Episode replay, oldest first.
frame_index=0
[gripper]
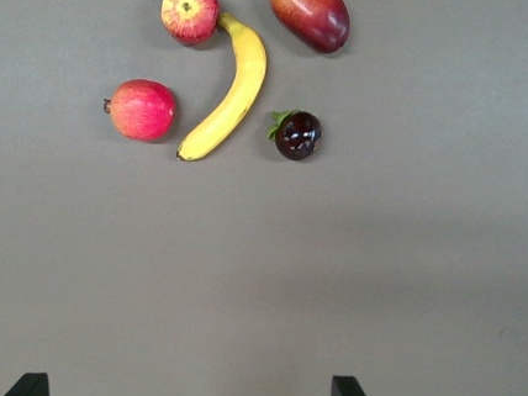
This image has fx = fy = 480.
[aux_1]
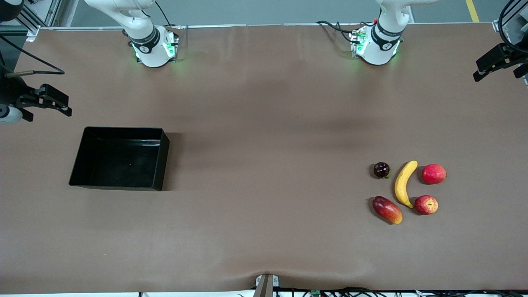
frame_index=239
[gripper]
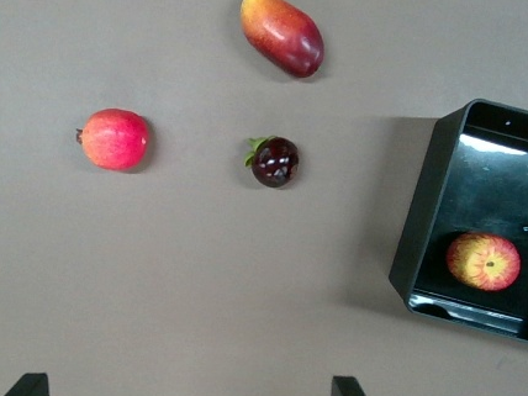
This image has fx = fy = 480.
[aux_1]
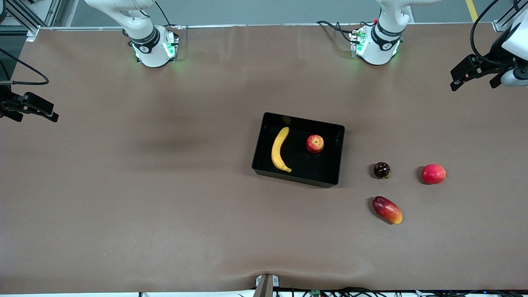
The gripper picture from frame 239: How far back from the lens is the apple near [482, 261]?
About 22.8 inches.
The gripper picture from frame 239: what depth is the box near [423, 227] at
About 21.8 inches.
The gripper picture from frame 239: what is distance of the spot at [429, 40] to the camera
About 24.4 inches.
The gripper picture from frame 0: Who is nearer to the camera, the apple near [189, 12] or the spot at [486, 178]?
The apple near [189, 12].
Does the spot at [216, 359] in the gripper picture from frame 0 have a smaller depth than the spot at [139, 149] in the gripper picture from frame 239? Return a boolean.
False
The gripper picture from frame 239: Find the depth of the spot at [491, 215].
About 25.2 inches.
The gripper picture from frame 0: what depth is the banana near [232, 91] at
About 23.7 inches.
